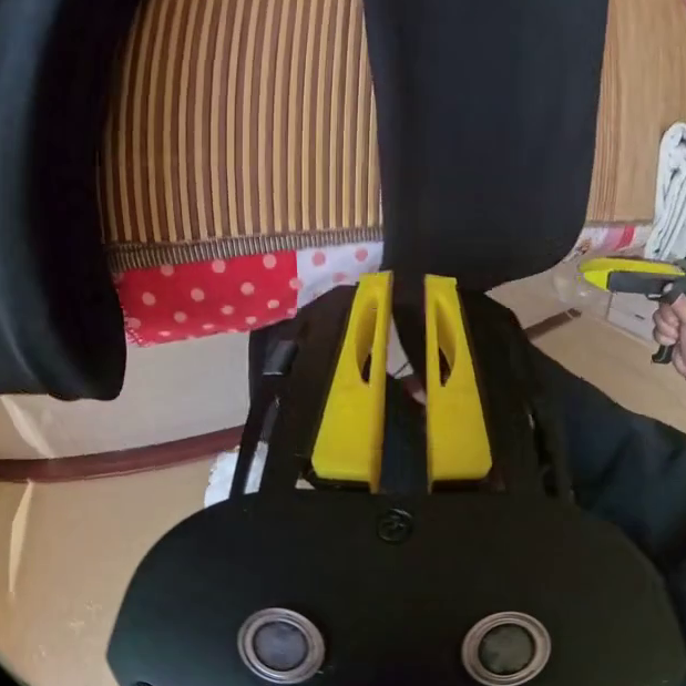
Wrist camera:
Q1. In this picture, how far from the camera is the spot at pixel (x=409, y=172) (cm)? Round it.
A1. That's 20cm.

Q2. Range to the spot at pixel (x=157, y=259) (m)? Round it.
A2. Somewhere near 0.18m.

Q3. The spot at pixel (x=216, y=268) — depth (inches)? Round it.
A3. Roughly 8in from the viewpoint.

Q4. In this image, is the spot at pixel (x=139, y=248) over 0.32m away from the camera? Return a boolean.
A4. False

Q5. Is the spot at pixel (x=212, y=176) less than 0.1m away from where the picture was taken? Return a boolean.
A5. False

